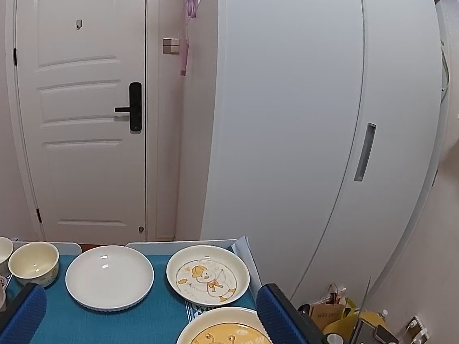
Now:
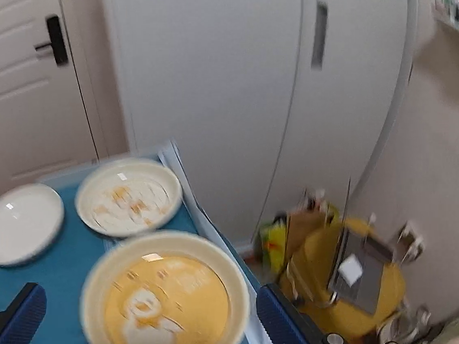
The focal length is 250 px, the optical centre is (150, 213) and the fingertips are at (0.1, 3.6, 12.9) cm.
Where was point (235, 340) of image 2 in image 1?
out of view
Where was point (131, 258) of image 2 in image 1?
[210, 323]
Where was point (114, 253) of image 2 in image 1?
[198, 318]
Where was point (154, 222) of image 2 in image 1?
[225, 298]
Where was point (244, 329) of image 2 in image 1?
out of view
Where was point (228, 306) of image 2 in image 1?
out of view
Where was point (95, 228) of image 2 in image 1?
[181, 294]
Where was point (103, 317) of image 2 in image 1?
out of view
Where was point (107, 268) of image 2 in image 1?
[192, 328]
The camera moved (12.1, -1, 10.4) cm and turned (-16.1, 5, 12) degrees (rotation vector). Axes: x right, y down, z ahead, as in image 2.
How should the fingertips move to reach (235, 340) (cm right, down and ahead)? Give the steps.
Match in image 1: out of view, so can't triangulate
Estimated depth ≈ 24.8 cm
Right of the camera ≈ 9.7 cm
Down from the camera ≈ 14.5 cm
Offset = (right, down, depth) − fingertips = (9.7, 14.5, 24.8) − (0.1, 3.6, 12.9) = (9.6, 10.9, 11.9) cm
Between the fingers? no
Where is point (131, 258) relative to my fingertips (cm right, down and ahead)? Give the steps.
Match in image 1: (210, 323)
Lens distortion: too large to triangulate
Estimated depth ≈ 34.0 cm
Right of the camera = (x − centre x) × depth ÷ focal length = (131 − 150) × 34.0 ÷ 250 = -2.6 cm
Down from the camera = (y − centre y) × depth ÷ focal length = (258 − 213) × 34.0 ÷ 250 = 6.1 cm
Offset = (right, down, depth) − fingertips = (-2.6, 6.1, 34.0) − (0.1, 3.6, 12.9) = (-2.7, 2.5, 21.1) cm
Between the fingers? no
